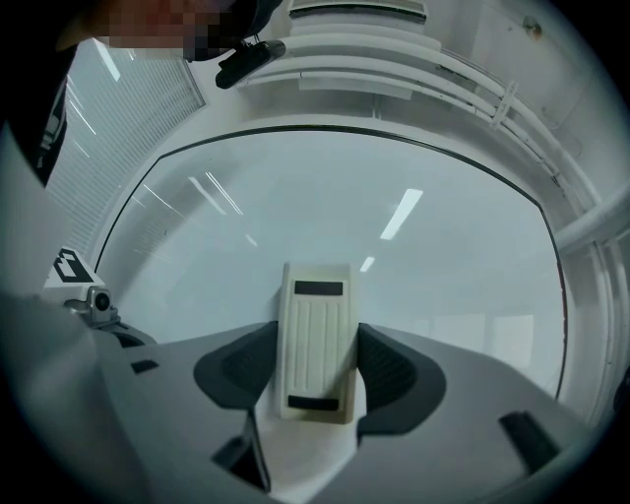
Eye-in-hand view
estimated depth of the surface at column 315, row 199 (centimetres): 17.0
estimated depth of the surface at column 429, row 313 (centimetres): 11.0
estimated depth of the surface at column 224, row 151 (centimetres): 25.0
estimated depth of the surface at column 407, row 222 (centimetres): 14.8
estimated depth of the surface at column 443, row 338 (centimetres): 9.9
estimated depth of the surface at column 435, row 315 (centimetres): 10.9
the surface at column 376, row 192 depth (centimetres): 16.8
estimated 3D distance, the surface at column 443, row 338 to the surface at column 315, row 199 (centimetres): 19.6
